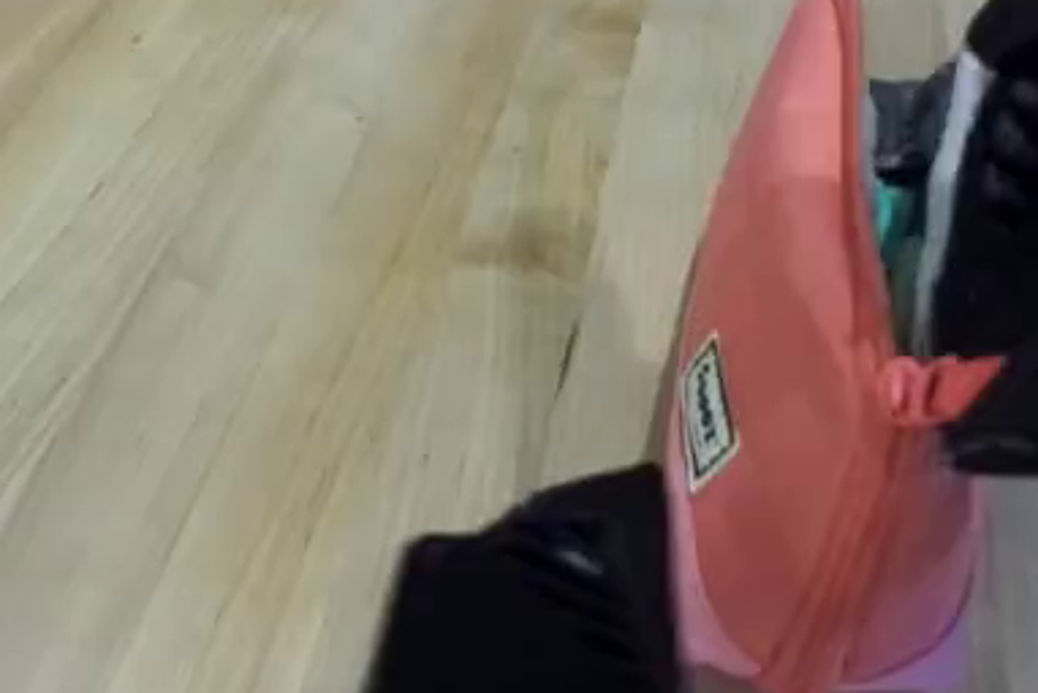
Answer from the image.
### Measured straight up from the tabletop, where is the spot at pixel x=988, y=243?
Its height is 5.4 inches.

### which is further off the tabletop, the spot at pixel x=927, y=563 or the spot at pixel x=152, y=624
The spot at pixel x=927, y=563 is higher.

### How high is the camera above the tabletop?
It's 9.8 inches up.

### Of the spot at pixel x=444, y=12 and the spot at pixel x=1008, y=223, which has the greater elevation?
It's the spot at pixel x=1008, y=223.

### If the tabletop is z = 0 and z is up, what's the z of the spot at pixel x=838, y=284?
Its height is 4.6 inches.

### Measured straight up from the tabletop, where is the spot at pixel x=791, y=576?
It's 2.6 inches up.

